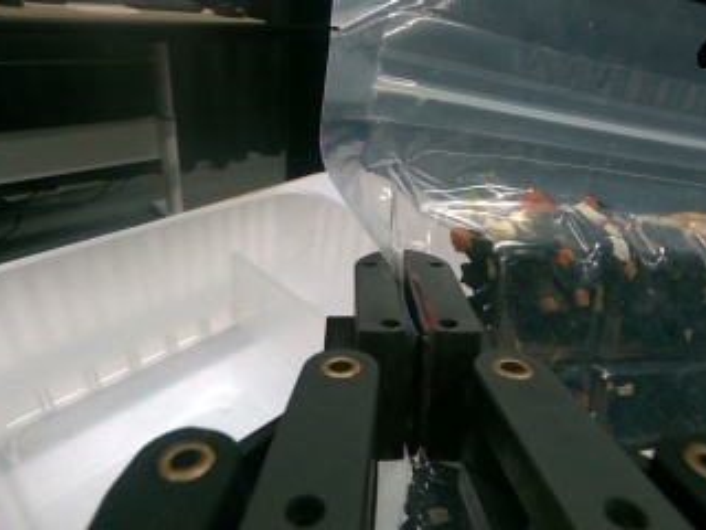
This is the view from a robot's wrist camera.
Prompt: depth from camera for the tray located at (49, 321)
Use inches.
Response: 9.8 inches.

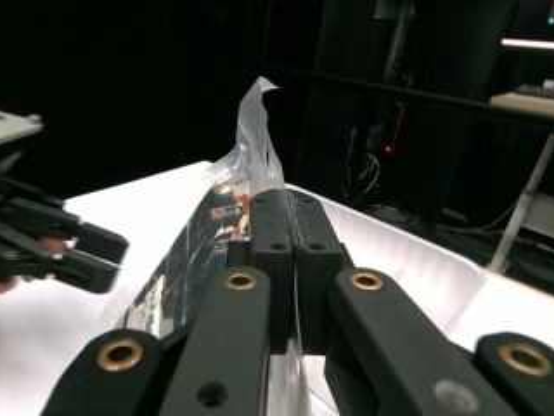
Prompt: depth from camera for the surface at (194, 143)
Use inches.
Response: 62.9 inches.

